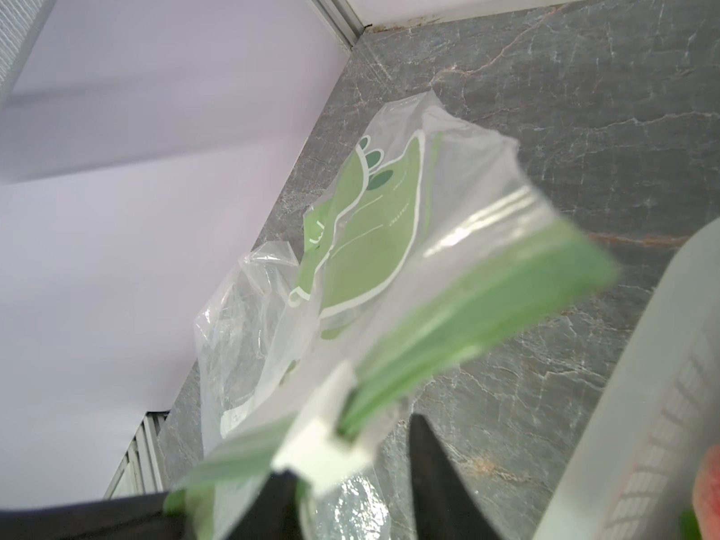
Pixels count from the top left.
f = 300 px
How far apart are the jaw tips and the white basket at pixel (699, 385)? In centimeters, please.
That's about 14.0 centimeters.
